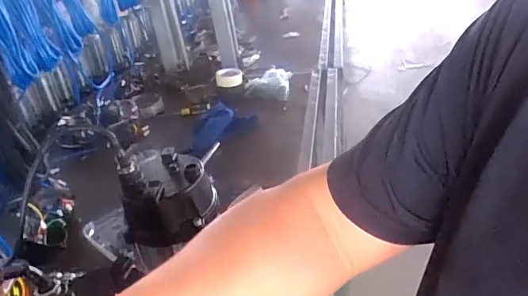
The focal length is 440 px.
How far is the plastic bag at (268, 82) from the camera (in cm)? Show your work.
Opposite edges: (244, 87), (289, 87)
True span ≈ 16.7 cm
Span in pixels = 289 - 244 = 45 px
Distance from the camera = focal length · true span / span in pixels = 440 · 16.7 / 45 = 163.3 cm
